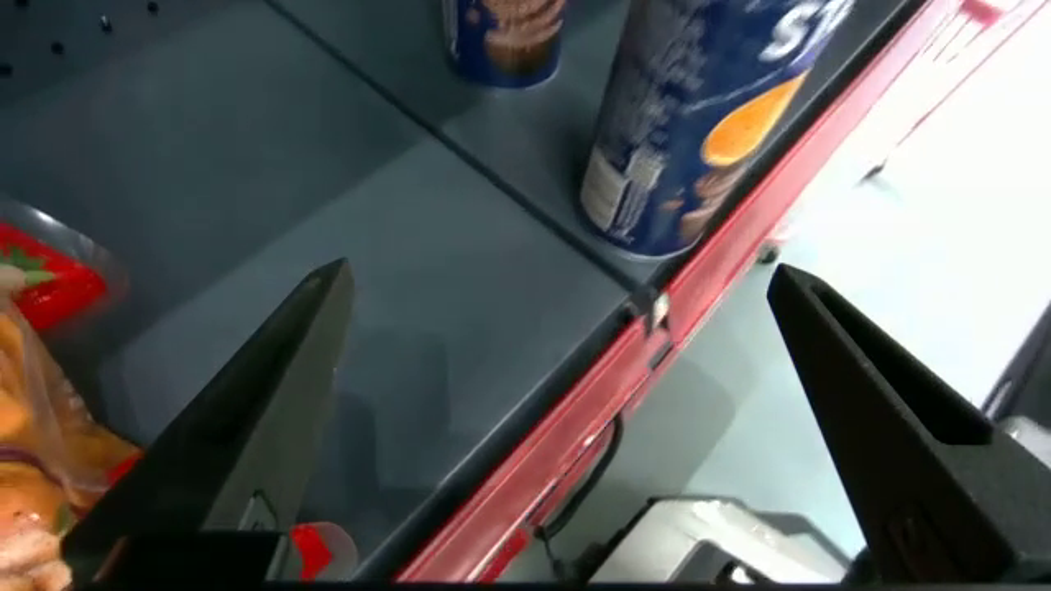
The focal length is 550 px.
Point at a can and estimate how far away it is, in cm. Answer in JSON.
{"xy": [716, 56], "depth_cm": 16.8}
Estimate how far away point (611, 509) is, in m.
1.071
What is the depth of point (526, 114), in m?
0.302
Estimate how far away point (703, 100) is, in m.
0.181
